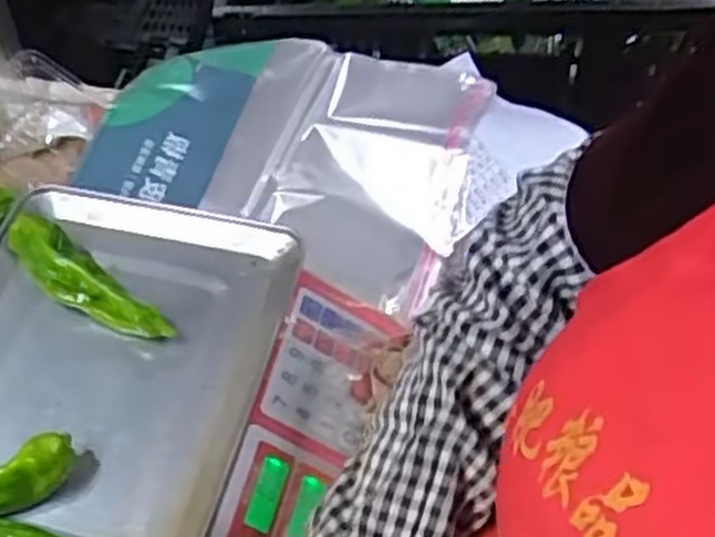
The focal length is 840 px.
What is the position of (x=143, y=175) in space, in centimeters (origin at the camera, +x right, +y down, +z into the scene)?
(-20.2, -8.5, 78.9)

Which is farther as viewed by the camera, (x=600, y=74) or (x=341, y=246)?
(x=600, y=74)

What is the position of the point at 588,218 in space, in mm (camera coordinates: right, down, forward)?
(105, -21, 410)

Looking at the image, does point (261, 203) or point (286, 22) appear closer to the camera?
point (261, 203)

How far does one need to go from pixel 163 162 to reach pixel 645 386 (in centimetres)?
59.4

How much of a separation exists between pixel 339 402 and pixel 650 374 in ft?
1.212

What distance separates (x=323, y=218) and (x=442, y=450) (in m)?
0.419

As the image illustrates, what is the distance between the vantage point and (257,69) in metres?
0.909

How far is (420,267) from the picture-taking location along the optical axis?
2.598 feet

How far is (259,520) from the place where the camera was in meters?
0.554

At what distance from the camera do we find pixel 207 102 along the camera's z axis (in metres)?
0.852

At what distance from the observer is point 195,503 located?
1.677 ft

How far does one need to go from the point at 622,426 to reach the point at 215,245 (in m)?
0.428

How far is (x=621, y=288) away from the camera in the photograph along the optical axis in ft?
1.079

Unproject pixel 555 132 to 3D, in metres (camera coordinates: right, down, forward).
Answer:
(0.178, -0.120, 0.825)

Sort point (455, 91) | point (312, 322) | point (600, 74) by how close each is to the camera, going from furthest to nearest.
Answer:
1. point (600, 74)
2. point (455, 91)
3. point (312, 322)

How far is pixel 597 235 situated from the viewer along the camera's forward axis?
400 mm

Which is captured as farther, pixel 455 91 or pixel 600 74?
pixel 600 74

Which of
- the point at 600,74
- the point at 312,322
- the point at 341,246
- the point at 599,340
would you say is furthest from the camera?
the point at 600,74

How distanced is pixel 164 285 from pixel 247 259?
68 millimetres

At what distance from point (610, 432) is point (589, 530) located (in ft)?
0.116

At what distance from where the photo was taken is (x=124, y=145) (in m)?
0.794

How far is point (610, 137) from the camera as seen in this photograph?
415 millimetres
